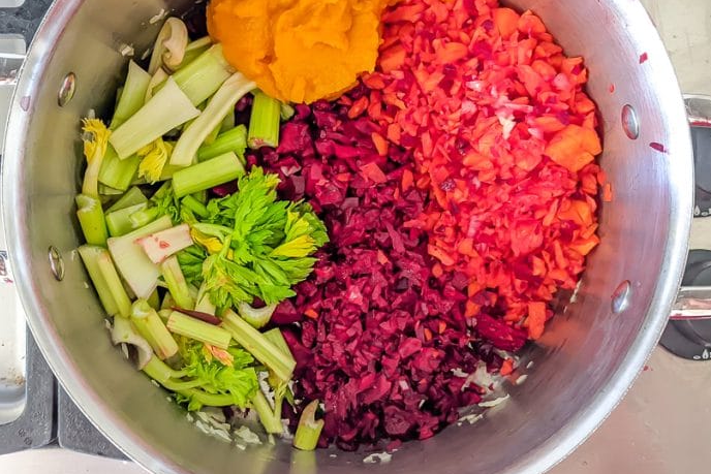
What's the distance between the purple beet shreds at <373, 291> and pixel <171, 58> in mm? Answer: 138 millimeters
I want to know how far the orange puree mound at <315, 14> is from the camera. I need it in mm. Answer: 379 millimeters
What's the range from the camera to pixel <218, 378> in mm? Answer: 390 millimeters
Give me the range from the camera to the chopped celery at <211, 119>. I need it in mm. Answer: 401 millimeters
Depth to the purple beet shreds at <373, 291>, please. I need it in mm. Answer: 403 millimeters
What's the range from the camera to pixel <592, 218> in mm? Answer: 392 millimeters
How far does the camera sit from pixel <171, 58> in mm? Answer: 403 millimeters
